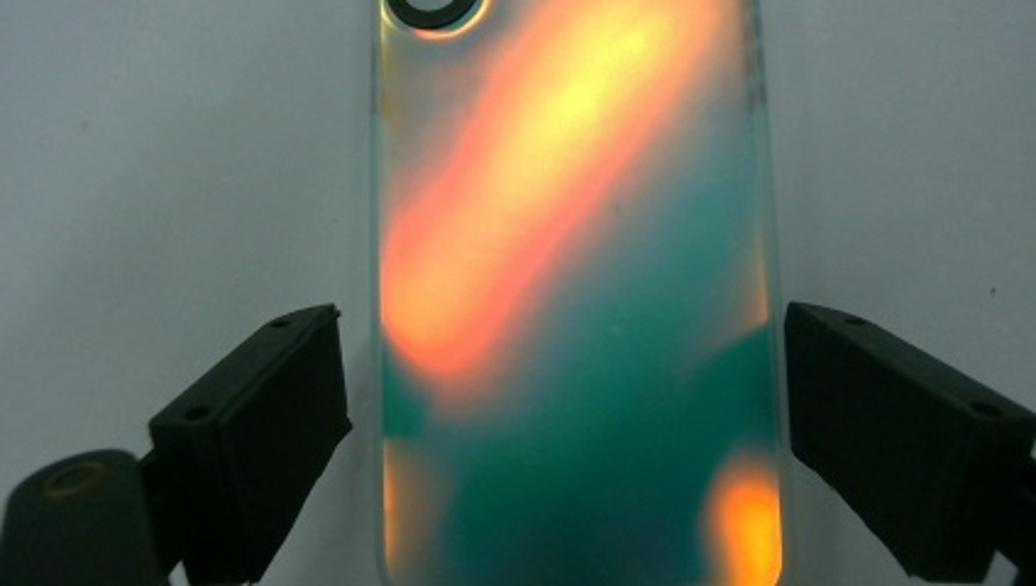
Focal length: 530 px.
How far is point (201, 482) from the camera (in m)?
0.06
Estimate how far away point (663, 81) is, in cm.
11.0
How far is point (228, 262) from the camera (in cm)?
11.6
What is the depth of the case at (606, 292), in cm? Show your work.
Actual size ≈ 8.0 cm
Edges: (379, 295), (772, 290)
Apparent size = √((772 − 379)² + (295 − 290)²) = 393 px
Depth = focal length × actual size / apparent size = 530 × 8.0 / 393 = 10.8 cm
